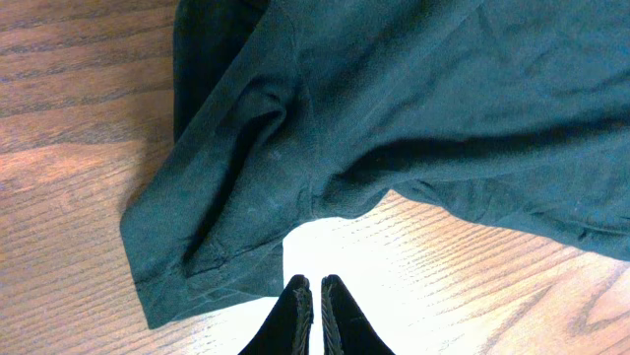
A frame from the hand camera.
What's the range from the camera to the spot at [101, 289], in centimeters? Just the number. 15.2
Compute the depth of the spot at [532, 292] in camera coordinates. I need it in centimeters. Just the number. 21.9
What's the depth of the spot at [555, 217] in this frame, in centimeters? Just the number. 21.2
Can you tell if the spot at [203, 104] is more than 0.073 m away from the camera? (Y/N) Y.
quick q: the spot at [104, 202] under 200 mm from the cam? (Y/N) Y.
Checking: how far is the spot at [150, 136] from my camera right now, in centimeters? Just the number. 14.8
